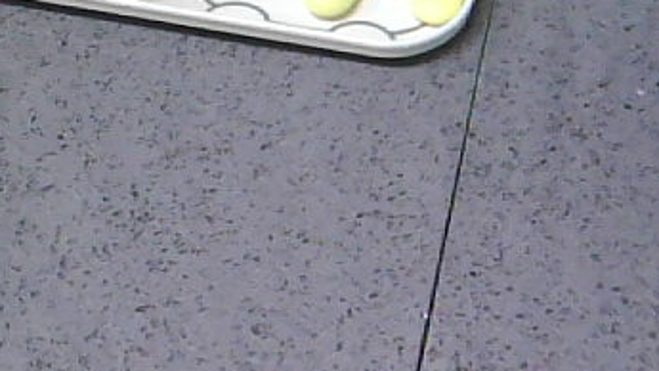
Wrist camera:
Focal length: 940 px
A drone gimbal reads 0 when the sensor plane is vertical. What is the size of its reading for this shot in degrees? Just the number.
53
